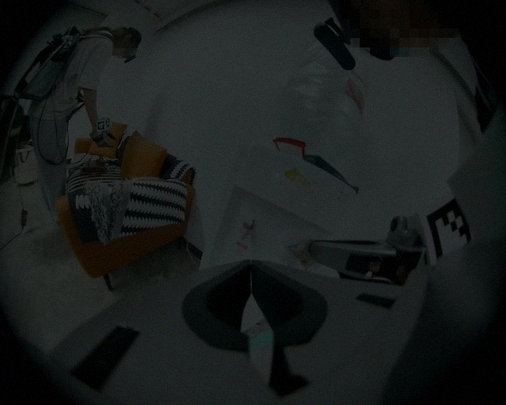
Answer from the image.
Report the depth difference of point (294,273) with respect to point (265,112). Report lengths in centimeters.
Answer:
-43.3 centimeters.
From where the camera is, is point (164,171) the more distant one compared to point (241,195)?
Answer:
yes
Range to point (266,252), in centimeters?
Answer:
Roughly 31.2 centimeters from the viewpoint.
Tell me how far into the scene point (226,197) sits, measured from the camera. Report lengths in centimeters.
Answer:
Estimated at 28.4 centimeters.
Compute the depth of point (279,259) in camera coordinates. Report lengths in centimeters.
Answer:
Estimated at 30.2 centimeters.
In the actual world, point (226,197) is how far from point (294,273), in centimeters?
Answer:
About 23.7 centimeters apart.
